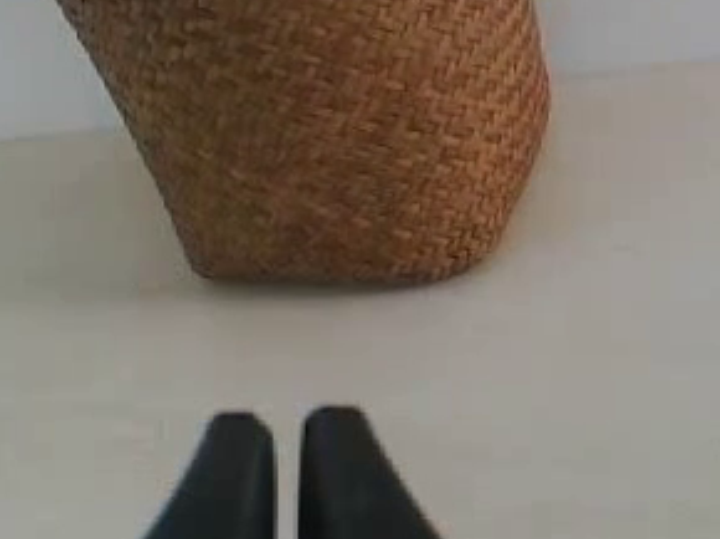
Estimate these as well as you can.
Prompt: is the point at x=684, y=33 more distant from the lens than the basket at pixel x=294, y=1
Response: Yes.

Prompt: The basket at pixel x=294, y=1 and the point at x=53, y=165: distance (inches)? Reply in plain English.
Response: The 3D distance between the basket at pixel x=294, y=1 and the point at x=53, y=165 comes to 15.7 in.

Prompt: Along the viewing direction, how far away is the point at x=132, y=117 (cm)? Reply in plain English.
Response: The point at x=132, y=117 has a depth from the camera of 56.3 cm.

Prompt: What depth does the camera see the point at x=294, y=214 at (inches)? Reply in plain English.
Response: Measured from the camera, the point at x=294, y=214 is 22.2 in away.

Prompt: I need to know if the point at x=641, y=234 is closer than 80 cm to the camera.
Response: Yes.

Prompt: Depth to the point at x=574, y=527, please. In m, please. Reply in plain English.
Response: Looking through the camera, the point at x=574, y=527 is about 0.431 m away.

